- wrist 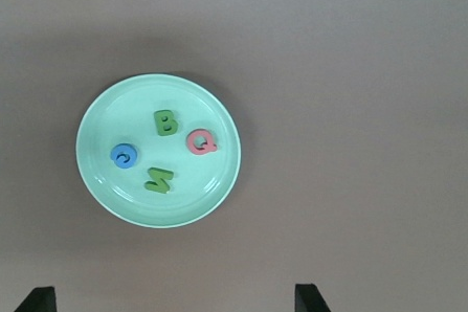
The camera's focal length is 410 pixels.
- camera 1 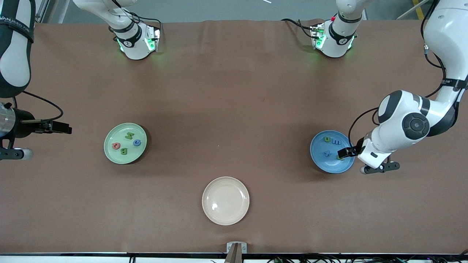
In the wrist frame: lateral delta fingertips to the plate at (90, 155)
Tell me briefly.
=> Approximately 12.5 centimetres left.
